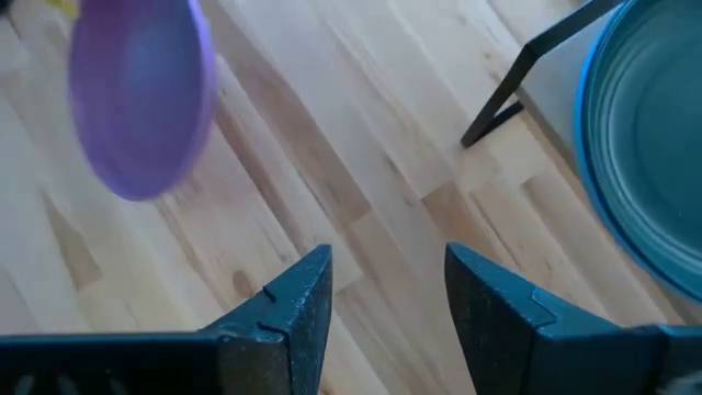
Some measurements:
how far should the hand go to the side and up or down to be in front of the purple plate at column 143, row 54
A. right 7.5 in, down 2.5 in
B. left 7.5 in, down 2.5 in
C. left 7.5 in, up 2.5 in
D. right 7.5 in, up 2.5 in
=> C. left 7.5 in, up 2.5 in
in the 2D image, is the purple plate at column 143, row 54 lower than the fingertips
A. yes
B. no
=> B. no
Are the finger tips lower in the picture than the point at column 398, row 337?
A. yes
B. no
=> B. no
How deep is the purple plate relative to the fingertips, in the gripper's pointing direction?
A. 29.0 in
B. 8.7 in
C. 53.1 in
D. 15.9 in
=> B. 8.7 in
